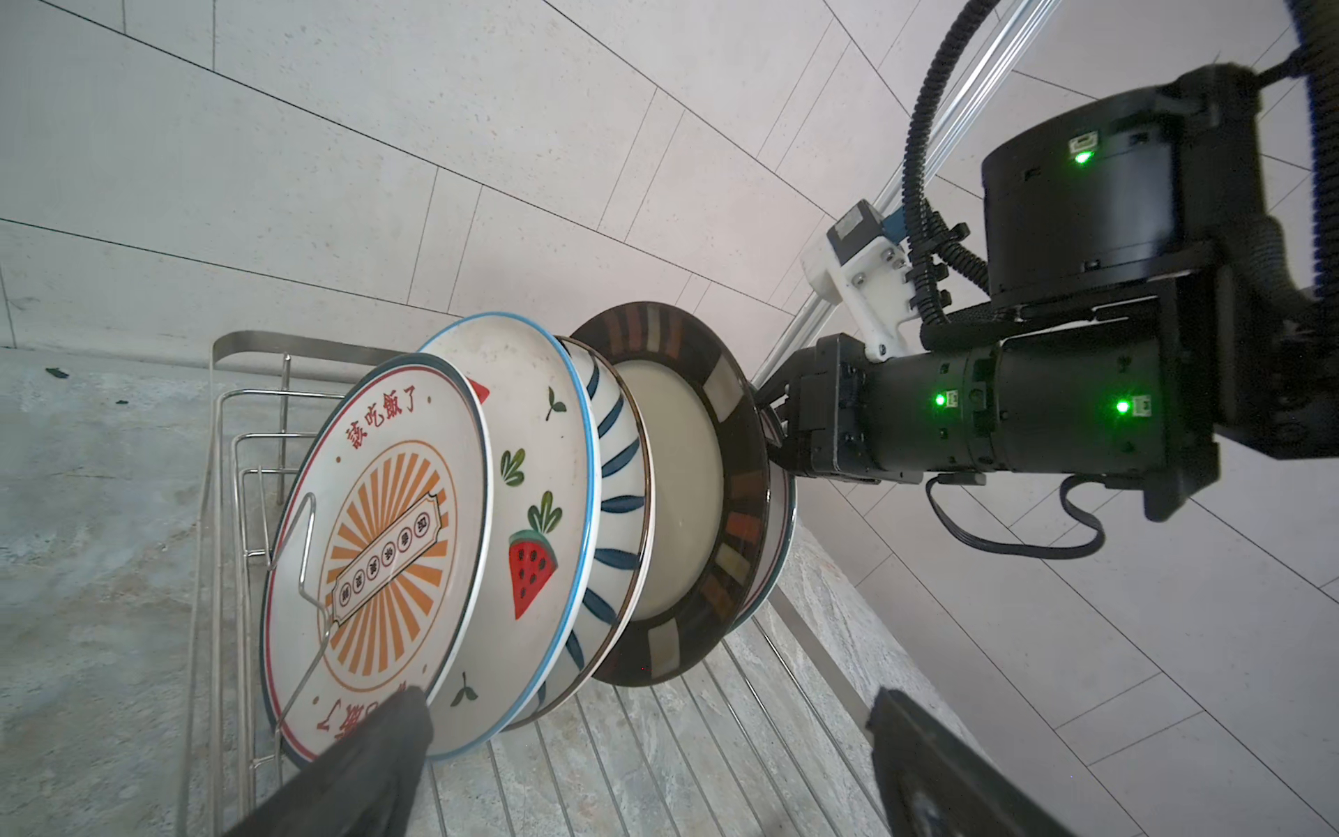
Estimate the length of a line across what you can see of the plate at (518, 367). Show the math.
Real size: about 17.6 cm
Edges: (510, 314), (515, 717)
Size in the image = sqrt((515 - 510)^2 + (717 - 314)^2) = 403 px
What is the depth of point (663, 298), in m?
0.60
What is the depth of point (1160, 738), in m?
0.48
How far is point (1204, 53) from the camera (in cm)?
47.1
